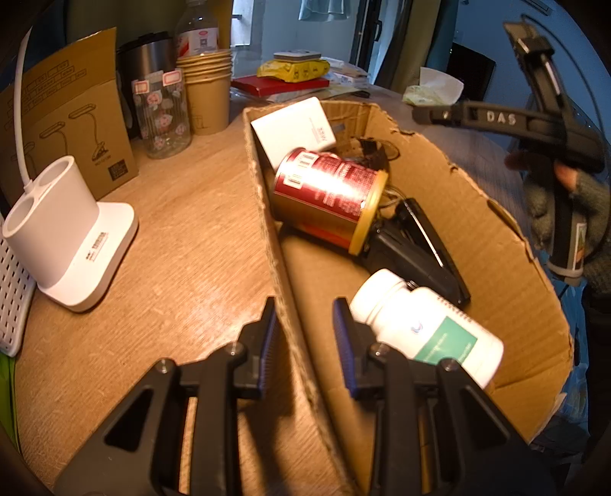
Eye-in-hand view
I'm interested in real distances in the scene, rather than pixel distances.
| range point 226,220 to point 227,347 | 12 cm. |
| point 421,62 depth (from camera) | 73 cm. |
| range delta point 382,106 minus point 222,137 | 15 cm. |
| distance camera to point 227,347 | 8 cm. |
| sensor-to-point 411,319 distance | 9 cm. |
| straight-line distance point 411,319 to point 421,62 | 121 cm. |
| nearer to lens (point 226,220 / point 243,102) | Point 226,220. |
